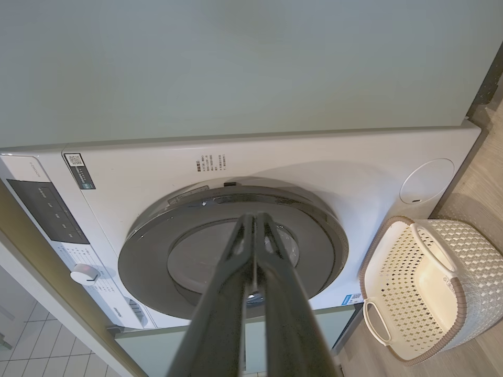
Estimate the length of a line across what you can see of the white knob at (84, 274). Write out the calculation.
True size ≈ 5.1 cm
Edge pixels: (72, 268), (96, 280)
Size in the image = sqrt((96 - 72)^2 + (280 - 268)^2) = 27 px
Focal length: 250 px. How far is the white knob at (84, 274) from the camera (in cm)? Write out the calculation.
Distance = focal length * true size / size in the image = 250 * 5.1 / 27 = 47.2 cm
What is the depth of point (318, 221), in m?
0.448
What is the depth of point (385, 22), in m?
0.300
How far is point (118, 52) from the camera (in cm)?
27.9
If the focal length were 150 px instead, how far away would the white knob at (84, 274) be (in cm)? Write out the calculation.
Distance = focal length * true size / size in the image = 150 * 5.1 / 27 = 28.3 cm
